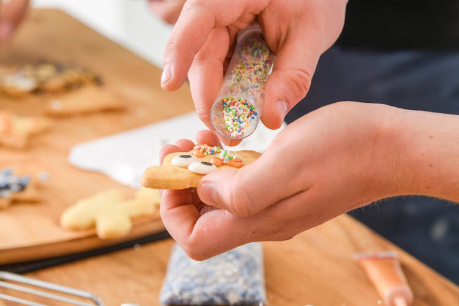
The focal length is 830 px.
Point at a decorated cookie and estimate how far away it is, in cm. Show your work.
Position in the image: (194, 166)
Endpoints: (141, 181), (259, 153)
Size in pixels = sqrt((259 - 141)^2 + (181 - 153)^2) = 121 px
Real size: about 7.0 cm
Distance from the camera = focal length * real size / size in pixels = 830 * 7.0 / 121 = 48.0 cm
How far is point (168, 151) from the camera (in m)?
0.514
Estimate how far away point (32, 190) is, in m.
0.679
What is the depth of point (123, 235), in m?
0.622
